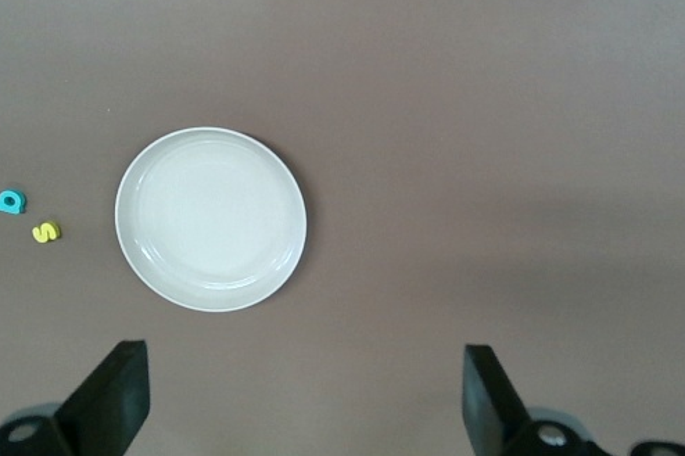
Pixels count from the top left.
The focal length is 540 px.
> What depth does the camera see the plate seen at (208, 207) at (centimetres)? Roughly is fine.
The depth is 57 cm.
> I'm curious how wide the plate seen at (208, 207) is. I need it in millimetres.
That'd be about 198 mm.
